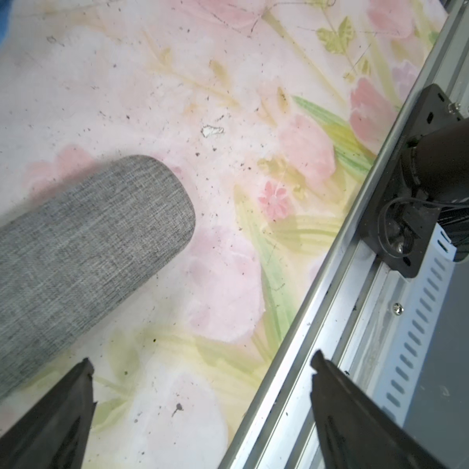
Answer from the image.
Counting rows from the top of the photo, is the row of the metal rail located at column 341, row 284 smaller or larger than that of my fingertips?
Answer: The row number is smaller for the metal rail located at column 341, row 284.
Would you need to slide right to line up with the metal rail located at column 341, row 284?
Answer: yep
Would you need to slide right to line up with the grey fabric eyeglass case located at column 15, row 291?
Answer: nope
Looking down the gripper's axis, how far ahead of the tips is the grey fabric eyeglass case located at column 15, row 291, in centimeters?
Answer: The grey fabric eyeglass case located at column 15, row 291 lies ahead of the gripper tips, along the gripper axis, by 2.7 centimeters.
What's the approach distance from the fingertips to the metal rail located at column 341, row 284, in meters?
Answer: Looking down the gripper's axis, the fingertips are behind the metal rail located at column 341, row 284 by 0.118 meters.
